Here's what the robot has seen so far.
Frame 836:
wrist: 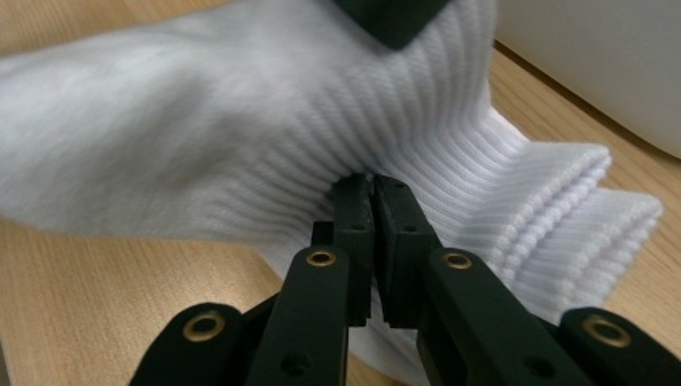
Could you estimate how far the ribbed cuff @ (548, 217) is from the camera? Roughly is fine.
~99 mm
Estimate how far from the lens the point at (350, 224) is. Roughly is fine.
~77 mm
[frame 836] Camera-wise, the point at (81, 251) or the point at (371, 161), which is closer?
the point at (371, 161)
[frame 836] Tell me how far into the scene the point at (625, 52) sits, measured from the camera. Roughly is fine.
~111 mm
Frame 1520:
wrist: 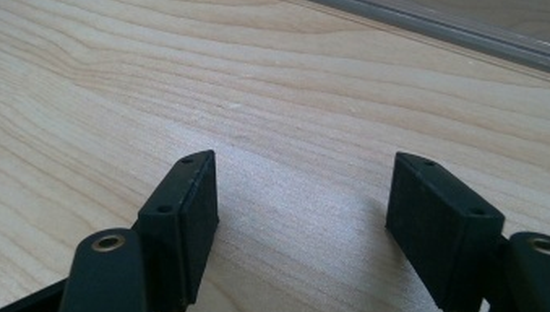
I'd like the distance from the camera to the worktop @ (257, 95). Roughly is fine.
~135 mm
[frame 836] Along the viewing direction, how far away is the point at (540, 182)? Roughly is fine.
~103 mm
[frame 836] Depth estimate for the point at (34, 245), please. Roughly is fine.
~125 mm
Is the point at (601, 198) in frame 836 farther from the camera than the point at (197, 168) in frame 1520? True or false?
true
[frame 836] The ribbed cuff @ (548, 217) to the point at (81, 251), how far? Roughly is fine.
~154 mm
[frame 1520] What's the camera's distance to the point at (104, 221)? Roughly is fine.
~109 mm
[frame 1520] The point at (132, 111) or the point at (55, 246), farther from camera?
the point at (132, 111)
